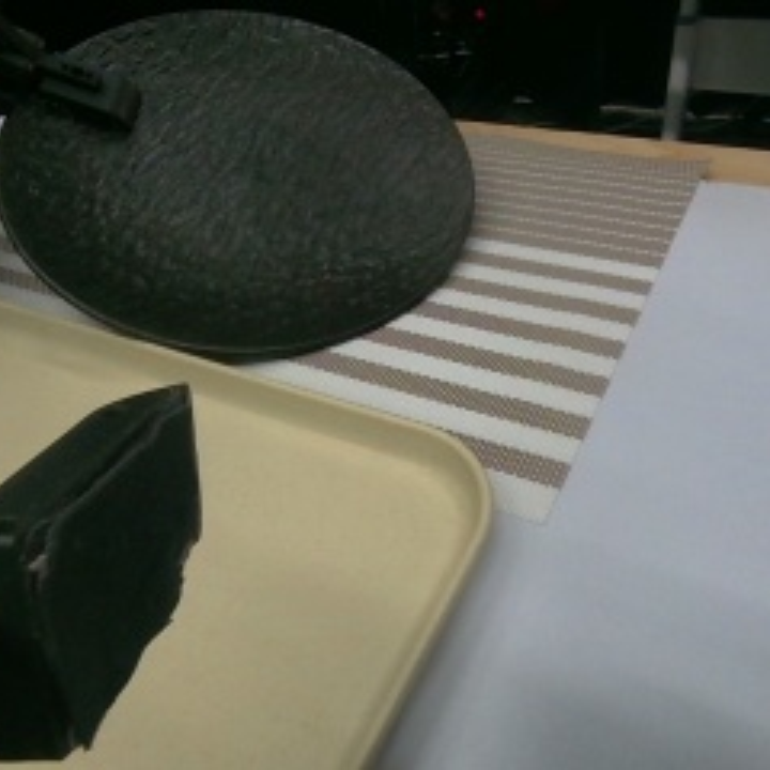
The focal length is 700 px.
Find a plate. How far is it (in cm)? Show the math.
Location: (245, 178)
Opposite edges: (1, 125), (465, 241)
Span in the image = sqrt((465 - 1)**2 + (241 - 125)**2) = 478 px
True span ~ 21.2 cm
Depth = focal length * true span / span in the image = 700 * 21.2 / 478 = 31.0 cm
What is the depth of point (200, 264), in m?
0.298
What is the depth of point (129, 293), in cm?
28.4
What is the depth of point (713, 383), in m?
0.245
